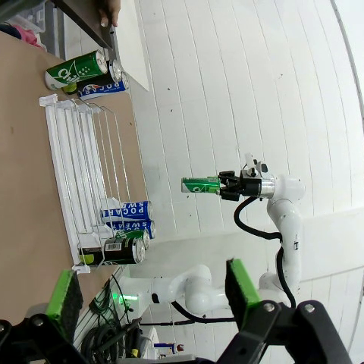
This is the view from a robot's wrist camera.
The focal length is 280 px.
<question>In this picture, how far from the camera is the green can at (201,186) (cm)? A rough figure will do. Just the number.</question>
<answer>90</answer>
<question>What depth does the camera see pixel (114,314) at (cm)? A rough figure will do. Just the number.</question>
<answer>99</answer>
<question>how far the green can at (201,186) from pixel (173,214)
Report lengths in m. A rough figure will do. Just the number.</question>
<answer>1.27</answer>
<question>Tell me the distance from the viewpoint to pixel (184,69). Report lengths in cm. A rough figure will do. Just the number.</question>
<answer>201</answer>
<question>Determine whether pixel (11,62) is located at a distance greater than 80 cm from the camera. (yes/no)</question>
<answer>no</answer>
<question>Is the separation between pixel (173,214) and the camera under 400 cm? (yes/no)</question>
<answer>yes</answer>
